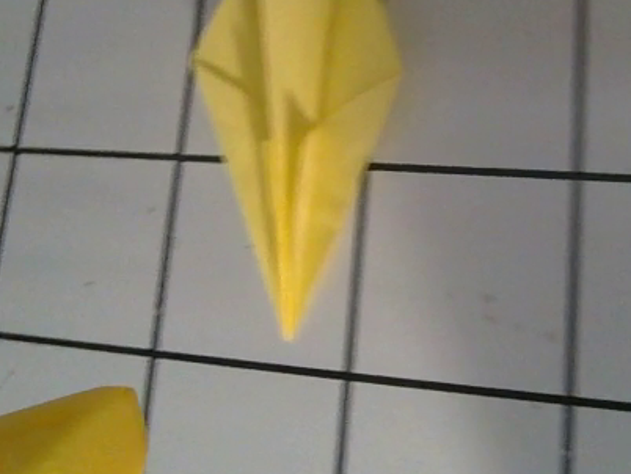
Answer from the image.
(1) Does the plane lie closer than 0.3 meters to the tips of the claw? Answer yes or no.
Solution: Yes
